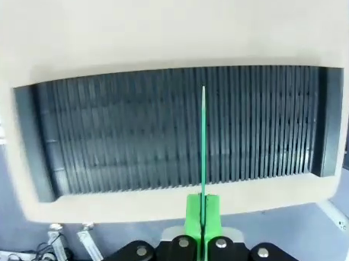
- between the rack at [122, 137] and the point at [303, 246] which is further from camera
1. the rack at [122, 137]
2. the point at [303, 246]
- 2
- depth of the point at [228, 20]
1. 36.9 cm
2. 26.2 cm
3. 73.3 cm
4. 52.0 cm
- 1
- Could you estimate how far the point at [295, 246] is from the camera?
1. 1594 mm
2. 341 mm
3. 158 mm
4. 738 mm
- 1
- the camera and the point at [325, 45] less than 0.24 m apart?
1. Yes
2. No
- 2
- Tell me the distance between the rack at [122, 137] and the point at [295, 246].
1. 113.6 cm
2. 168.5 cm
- 2
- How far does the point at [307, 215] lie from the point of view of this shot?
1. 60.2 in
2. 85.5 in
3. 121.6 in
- 1
